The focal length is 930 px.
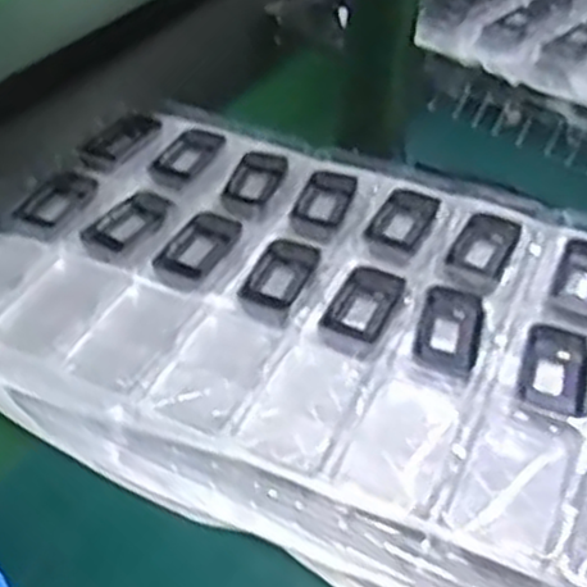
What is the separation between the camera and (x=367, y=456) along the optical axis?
0.525 metres

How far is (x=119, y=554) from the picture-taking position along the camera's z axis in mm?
505

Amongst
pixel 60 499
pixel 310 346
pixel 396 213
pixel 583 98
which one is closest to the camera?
pixel 60 499

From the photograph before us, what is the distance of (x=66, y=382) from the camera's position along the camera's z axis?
55.3cm

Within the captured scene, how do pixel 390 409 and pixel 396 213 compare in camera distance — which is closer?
pixel 390 409

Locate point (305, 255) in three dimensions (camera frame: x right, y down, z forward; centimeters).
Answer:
(0.8, -2.7, 64.4)

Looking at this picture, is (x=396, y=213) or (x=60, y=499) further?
(x=396, y=213)

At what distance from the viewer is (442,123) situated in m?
0.843

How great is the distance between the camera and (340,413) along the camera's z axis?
54.7cm

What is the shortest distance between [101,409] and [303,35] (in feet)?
1.814

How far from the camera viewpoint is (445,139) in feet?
2.721

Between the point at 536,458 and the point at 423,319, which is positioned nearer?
the point at 536,458

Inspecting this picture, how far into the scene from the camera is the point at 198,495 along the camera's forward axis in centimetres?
53.0

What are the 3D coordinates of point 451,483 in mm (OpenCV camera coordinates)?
(81, 98, 517)

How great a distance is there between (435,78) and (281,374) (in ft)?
1.405

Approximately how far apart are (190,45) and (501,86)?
1.039ft

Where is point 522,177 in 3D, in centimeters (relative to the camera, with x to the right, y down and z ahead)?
(19.1, -10.0, 80.9)

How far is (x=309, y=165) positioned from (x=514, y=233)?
0.156 meters

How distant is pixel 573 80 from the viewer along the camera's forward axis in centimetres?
82.7

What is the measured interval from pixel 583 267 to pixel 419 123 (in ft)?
0.744

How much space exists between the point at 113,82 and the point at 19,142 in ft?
0.382

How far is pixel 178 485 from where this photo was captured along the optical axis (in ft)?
1.752

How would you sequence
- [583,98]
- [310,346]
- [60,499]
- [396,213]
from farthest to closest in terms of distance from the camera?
[583,98], [396,213], [310,346], [60,499]
